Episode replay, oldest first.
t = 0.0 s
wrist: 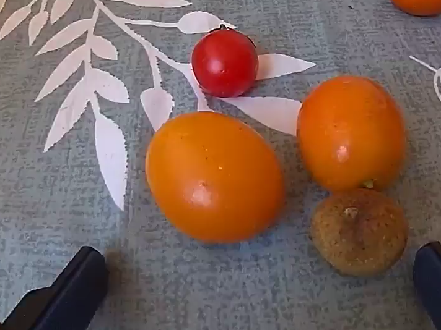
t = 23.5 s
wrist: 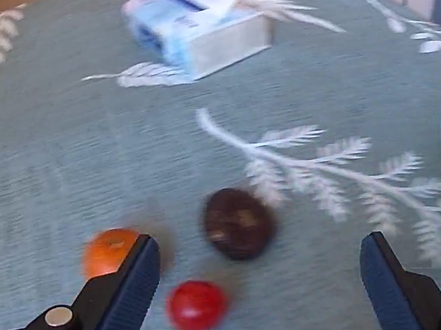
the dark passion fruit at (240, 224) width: 4.2 centimetres
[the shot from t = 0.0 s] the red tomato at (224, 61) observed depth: 14.1 centimetres
